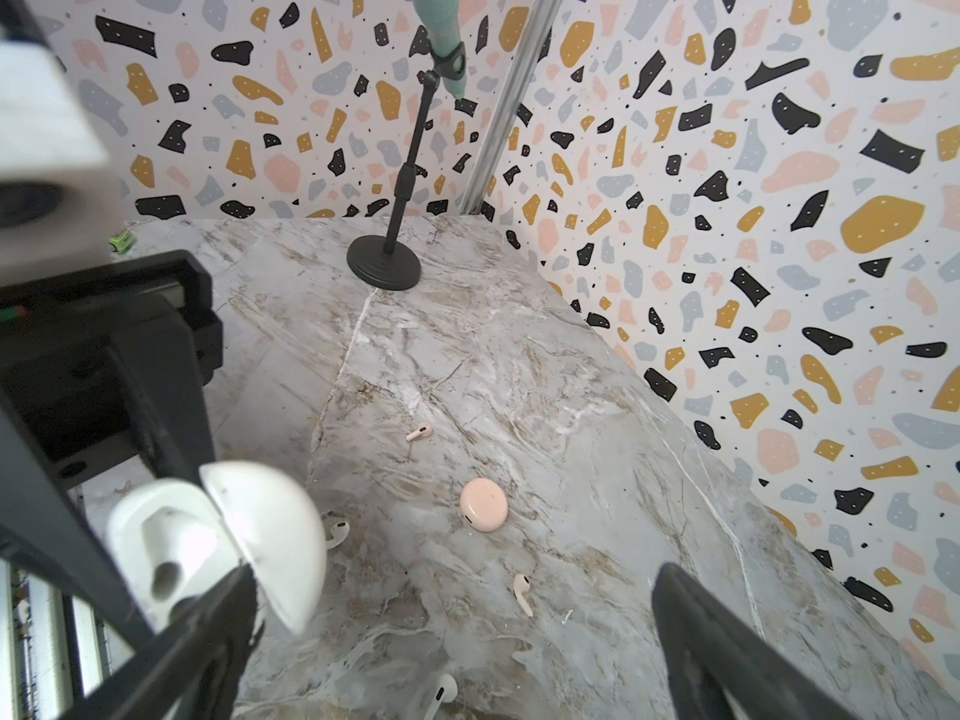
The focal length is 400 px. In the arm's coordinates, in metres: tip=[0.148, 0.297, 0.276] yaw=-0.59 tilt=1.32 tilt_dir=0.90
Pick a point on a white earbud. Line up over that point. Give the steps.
White earbud: pixel (447, 686)
Spot straight below the gripper: below the picture
Error right in the picture ~ 0.081 m
Error up in the picture ~ 0.033 m
Picture right, in the arm's axes = (cos(yaw), sin(yaw)) = (cos(-0.59), sin(-0.59)) = (0.831, -0.556)
Picture up, in the arm's axes = (-sin(yaw), cos(yaw)) = (0.556, 0.831)
Move = error right * picture right + error up * picture up = 0.081 * (0.831, -0.556) + 0.033 * (0.556, 0.831) = (0.086, -0.018) m
Goal = tip + move = (0.148, 0.297) + (0.086, -0.018) = (0.234, 0.279) m
Distance to move = sqrt(0.086**2 + (-0.018)**2) = 0.088 m
Already lined up (within 0.02 m)? 0.088 >= 0.02, so no
